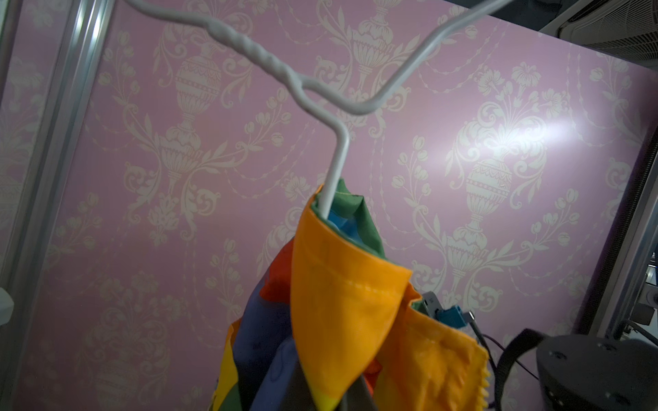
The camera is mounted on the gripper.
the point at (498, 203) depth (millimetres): 425
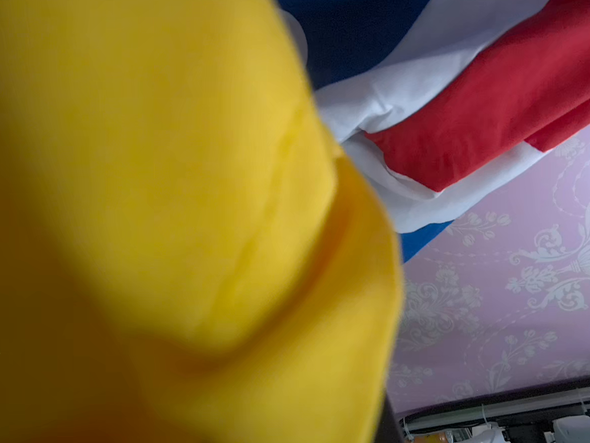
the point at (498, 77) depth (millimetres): 129
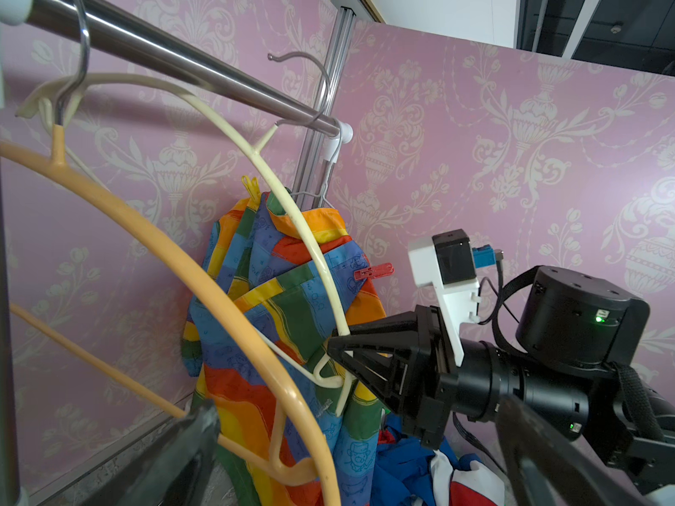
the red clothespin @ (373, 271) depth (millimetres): 389
